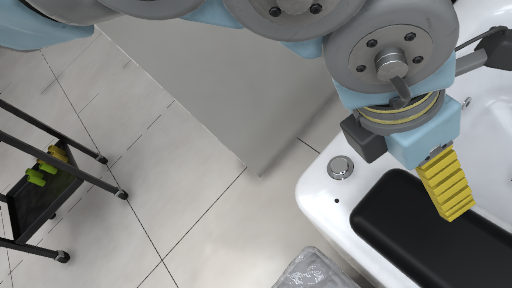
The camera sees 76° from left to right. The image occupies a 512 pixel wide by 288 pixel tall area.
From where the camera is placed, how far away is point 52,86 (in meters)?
2.245

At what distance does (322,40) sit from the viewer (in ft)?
0.619

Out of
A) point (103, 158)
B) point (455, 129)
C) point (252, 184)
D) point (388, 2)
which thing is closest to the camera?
point (388, 2)

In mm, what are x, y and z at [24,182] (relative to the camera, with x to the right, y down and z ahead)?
(-970, 161, 1373)

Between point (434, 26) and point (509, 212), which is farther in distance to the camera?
point (509, 212)

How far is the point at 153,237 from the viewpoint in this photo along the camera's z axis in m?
1.198

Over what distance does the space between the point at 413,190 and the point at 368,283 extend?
1.541 ft

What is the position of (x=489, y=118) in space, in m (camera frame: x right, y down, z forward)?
(0.531, -0.058, 0.745)

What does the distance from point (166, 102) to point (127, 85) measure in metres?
0.388

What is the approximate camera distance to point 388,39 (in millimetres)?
164

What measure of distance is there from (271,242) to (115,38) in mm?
691

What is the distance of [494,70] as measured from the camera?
2.286ft

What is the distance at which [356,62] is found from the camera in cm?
17.8

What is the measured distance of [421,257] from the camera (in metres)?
0.407

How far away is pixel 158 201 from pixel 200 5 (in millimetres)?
1209

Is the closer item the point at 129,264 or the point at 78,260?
the point at 129,264

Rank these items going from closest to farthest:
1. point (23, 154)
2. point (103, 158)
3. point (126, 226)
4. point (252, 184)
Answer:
point (252, 184)
point (126, 226)
point (103, 158)
point (23, 154)

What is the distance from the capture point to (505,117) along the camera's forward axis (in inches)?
28.80

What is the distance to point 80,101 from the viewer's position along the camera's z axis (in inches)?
77.15

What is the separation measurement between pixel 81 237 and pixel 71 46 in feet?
5.506

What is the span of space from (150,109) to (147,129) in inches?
4.78

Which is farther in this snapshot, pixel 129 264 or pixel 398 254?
pixel 129 264

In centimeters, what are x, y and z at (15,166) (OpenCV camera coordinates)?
(-141.5, 13.2, 192.7)
